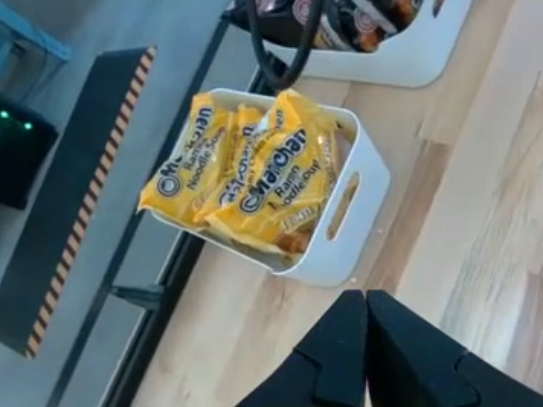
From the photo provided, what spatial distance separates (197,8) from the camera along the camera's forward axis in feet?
7.29

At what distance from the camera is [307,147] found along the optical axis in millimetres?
378

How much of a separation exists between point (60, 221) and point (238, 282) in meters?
1.94

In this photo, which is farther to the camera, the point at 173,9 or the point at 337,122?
the point at 173,9

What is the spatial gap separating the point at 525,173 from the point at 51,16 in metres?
3.29

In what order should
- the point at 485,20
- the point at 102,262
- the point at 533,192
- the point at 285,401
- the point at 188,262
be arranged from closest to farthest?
1. the point at 285,401
2. the point at 533,192
3. the point at 485,20
4. the point at 188,262
5. the point at 102,262

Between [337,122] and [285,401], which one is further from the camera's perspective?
[337,122]

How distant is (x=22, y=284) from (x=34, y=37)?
1.28 m

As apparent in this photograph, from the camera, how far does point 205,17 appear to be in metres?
2.16

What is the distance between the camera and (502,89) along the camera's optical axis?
399 mm

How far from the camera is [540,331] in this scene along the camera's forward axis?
0.32 meters

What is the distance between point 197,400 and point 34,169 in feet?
7.70

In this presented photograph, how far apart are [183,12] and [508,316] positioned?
221.6 cm

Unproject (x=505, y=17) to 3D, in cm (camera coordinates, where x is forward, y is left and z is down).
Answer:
(42.2, -20.5, -16.3)

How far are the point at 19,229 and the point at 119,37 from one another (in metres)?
1.05

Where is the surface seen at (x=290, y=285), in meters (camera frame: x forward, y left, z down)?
(0.456, -0.018, 0.077)

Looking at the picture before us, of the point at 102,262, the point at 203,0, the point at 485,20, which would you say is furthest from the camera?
the point at 203,0

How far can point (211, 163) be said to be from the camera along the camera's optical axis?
17.52 inches

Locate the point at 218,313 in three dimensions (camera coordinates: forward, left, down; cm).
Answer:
(49.6, 5.2, 11.0)

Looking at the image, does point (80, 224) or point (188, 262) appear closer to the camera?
point (188, 262)

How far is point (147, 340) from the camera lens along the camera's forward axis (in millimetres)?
528

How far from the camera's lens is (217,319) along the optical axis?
49.4 centimetres

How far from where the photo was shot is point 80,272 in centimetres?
207.6
